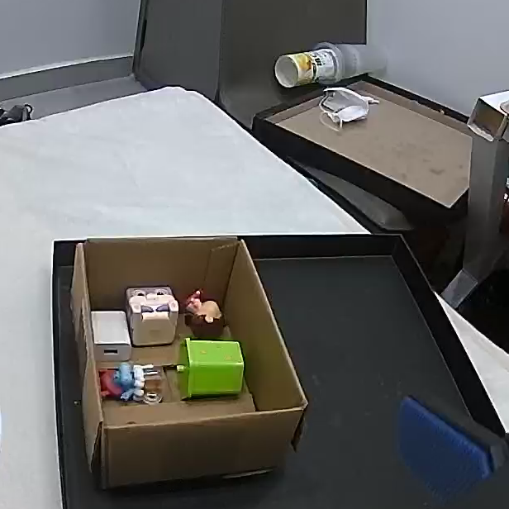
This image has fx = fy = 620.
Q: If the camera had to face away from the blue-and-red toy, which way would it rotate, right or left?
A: Right.
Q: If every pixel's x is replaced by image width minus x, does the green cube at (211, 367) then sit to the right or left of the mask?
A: Right.
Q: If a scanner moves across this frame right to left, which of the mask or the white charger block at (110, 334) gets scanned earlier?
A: The mask.
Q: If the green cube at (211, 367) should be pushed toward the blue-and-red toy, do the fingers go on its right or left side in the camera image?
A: Right.
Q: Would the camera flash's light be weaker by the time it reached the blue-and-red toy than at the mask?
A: No.
